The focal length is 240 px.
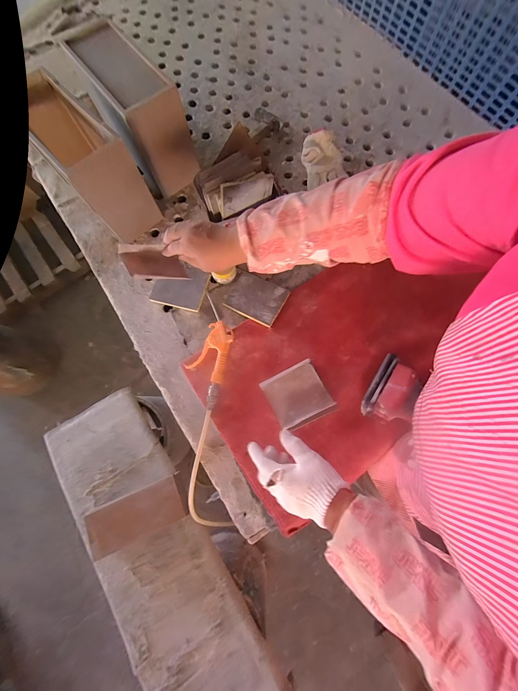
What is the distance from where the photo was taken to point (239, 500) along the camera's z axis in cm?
47.6

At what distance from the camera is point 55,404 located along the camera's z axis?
1276 mm

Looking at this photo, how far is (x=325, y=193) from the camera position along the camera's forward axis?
1.051ft

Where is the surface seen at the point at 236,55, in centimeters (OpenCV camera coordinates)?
(-7.1, -91.9, 77.2)

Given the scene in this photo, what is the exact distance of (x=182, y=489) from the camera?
2.395ft

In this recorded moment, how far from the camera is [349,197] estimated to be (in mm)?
303

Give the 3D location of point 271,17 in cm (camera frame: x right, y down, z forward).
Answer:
(4.0, -108.4, 80.6)

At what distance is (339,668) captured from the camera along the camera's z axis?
3.353 ft

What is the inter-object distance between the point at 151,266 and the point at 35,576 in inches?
58.30

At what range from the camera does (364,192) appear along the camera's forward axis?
290mm

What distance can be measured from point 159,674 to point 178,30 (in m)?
1.949

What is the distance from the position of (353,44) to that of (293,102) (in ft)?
0.982

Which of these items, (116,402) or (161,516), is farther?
(116,402)

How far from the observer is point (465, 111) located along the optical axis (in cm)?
68.5

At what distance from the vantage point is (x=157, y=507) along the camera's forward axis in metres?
0.708

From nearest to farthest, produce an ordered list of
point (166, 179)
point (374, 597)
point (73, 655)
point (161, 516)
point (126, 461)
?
1. point (374, 597)
2. point (166, 179)
3. point (161, 516)
4. point (126, 461)
5. point (73, 655)

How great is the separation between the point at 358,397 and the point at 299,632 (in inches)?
48.12

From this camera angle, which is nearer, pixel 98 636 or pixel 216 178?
pixel 216 178

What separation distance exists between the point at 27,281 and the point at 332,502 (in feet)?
5.718

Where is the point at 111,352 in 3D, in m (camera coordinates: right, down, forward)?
(-0.803, 0.040, 1.328)

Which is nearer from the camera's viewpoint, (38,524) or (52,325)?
(38,524)

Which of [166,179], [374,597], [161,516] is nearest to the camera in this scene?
[374,597]

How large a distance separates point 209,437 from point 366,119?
94.1 cm
